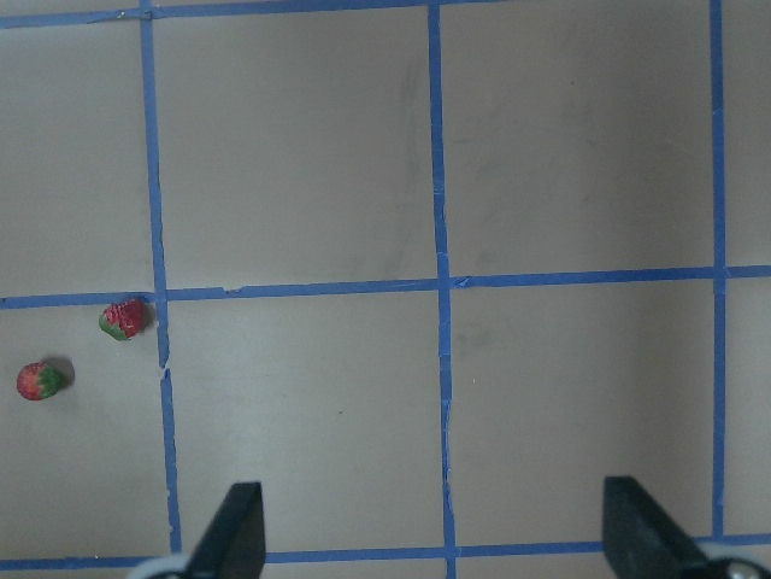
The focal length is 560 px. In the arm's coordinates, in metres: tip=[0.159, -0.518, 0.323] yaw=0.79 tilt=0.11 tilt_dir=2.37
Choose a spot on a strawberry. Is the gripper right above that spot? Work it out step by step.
Strawberry: at (39, 380)
Where the gripper would land: (406, 358)
Offset right in the image ≈ -0.303 m
Offset up in the image ≈ -0.008 m
Image right, in the arm's axes = (cos(yaw), sin(yaw)) = (cos(0.79), sin(0.79)) = (0.704, 0.710)
Image up, in the arm's axes = (-sin(yaw), cos(yaw)) = (-0.710, 0.704)
Move = offset right × image right + offset up × image up = -0.303 × (0.704, 0.710) + (-0.008) × (-0.710, 0.704) = (-0.208, -0.221) m
Goal = tip + move = (0.159, -0.518) + (-0.208, -0.221) = (-0.049, -0.739) m
Length of the move = √((-0.208)² + (-0.221)²) = 0.303 m
Lined up (within 0.02 m)? 0.303 ≥ 0.02, so no
